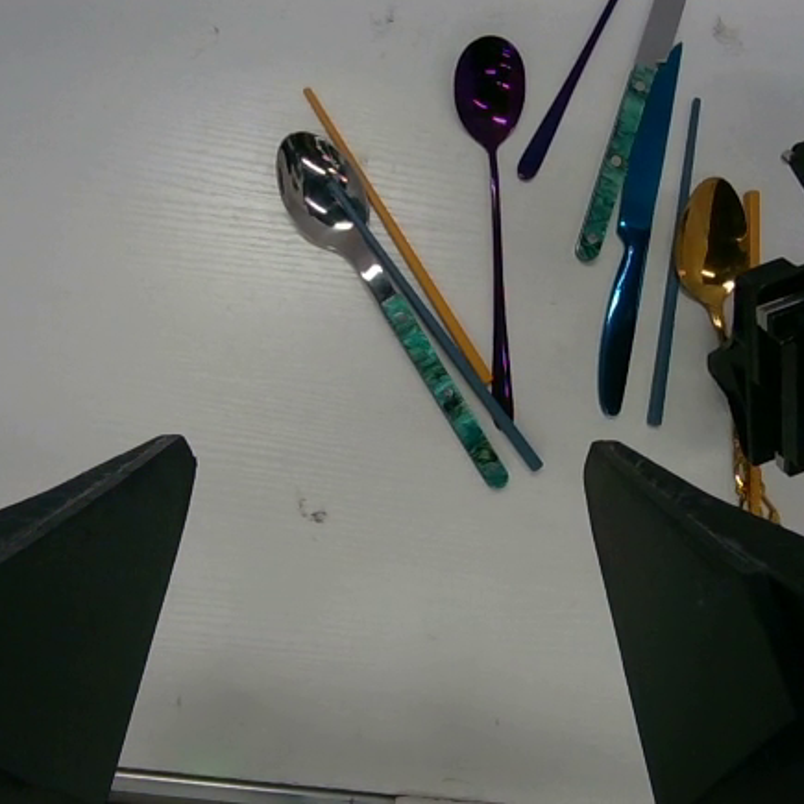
Estimate depth: the blue knife at (636, 211). Round it. 40 centimetres
Please report the left/right offset of the purple spoon at (488, 74) from the gripper. Round it. 4 centimetres to the right
The distance from the gripper fingertips to the teal patterned handle at (394, 305) is what? Round it. 23 centimetres
